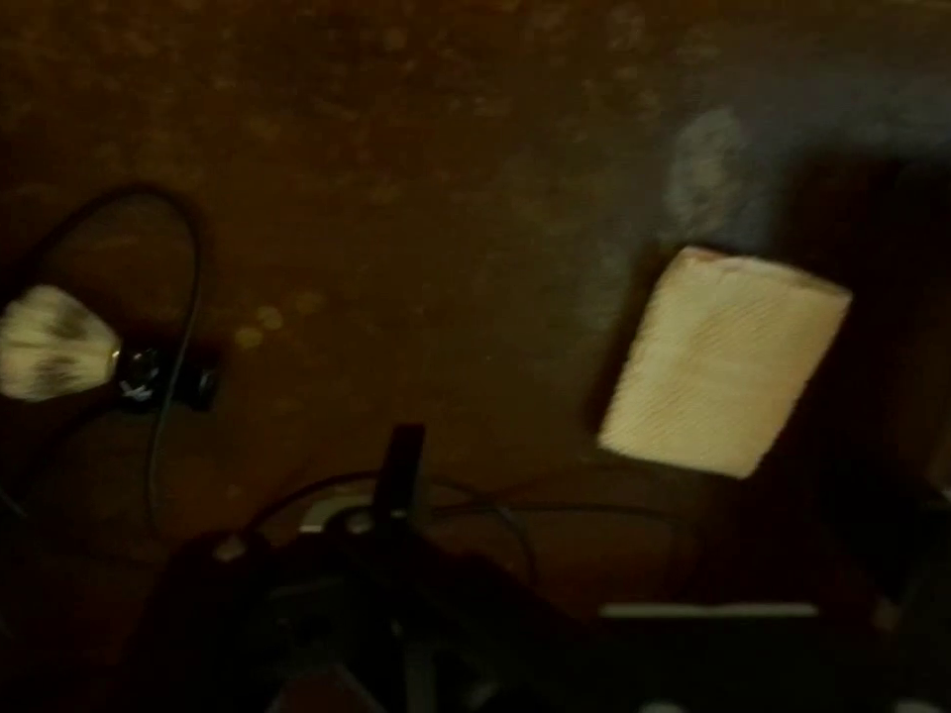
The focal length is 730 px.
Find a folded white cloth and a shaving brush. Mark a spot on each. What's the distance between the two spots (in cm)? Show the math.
Folded white cloth: at (724, 367), depth ~ 45.8 cm
Shaving brush: at (55, 348), depth ~ 36.8 cm
Gap across the image ~ 36.7 cm
Depth gap = 45.8 - 36.8 = 9.0 cm
Total distance = sqrt(gap across the image**2 + depth gap**2) = sqrt(36.7**2 + 9.0**2) = 37.8 cm
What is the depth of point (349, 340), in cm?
42.9
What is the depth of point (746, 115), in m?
0.42
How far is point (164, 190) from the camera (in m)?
0.38
